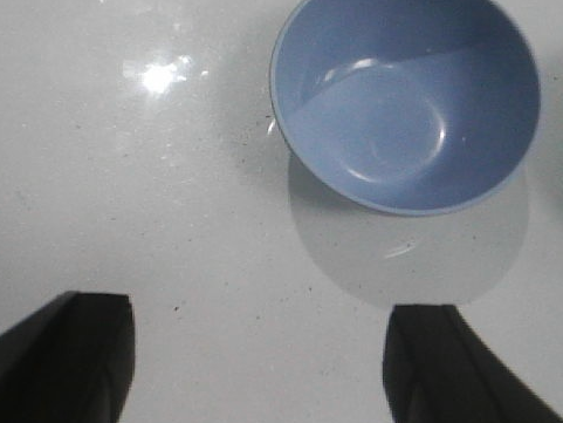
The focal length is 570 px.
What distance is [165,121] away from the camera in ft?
1.088

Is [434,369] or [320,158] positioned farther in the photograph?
[320,158]

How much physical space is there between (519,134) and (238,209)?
15.0 centimetres

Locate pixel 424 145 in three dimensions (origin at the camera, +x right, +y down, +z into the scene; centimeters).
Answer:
(8.3, -3.8, 33.6)

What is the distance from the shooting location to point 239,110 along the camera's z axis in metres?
0.336

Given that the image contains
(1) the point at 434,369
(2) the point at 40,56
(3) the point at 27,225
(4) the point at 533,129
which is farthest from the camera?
(2) the point at 40,56

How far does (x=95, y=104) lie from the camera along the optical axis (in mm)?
332

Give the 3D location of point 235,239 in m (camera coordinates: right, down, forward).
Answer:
(-0.025, 0.015, 0.315)

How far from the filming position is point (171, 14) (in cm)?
35.1

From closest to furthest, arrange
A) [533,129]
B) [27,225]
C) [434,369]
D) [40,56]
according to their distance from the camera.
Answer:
[434,369]
[533,129]
[27,225]
[40,56]

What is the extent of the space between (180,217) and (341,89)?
12.1 centimetres

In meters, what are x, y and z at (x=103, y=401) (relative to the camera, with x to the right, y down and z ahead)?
(-0.028, 0.030, 0.091)

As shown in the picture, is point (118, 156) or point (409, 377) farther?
point (118, 156)

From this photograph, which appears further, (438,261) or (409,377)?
(438,261)

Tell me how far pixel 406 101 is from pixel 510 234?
0.096 meters

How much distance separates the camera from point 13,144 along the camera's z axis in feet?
1.059

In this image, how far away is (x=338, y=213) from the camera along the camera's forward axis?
0.322 m

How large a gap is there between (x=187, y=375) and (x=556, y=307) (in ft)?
0.651

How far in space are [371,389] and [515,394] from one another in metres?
0.221

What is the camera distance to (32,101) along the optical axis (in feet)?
1.085

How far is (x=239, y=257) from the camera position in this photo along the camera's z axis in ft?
1.025

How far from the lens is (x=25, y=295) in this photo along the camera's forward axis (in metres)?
0.301

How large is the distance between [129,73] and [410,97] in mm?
167
